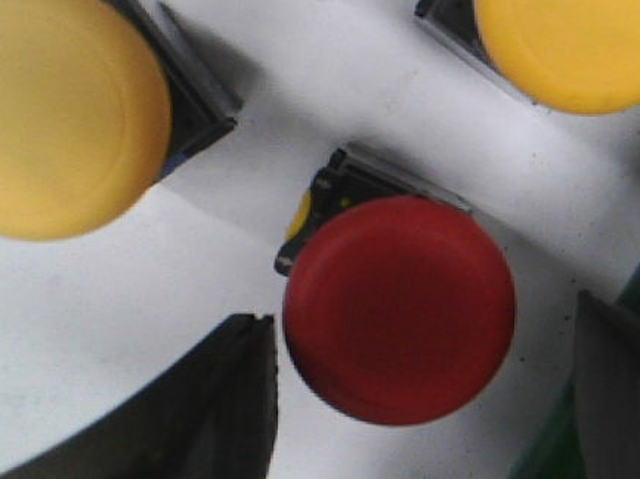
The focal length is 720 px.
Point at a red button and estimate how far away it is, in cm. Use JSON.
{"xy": [401, 290], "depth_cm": 11.6}
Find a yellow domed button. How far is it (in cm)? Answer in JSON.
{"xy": [59, 96], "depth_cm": 10.5}
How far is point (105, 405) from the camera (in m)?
0.192
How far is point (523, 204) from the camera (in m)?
0.196
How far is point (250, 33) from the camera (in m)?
0.180
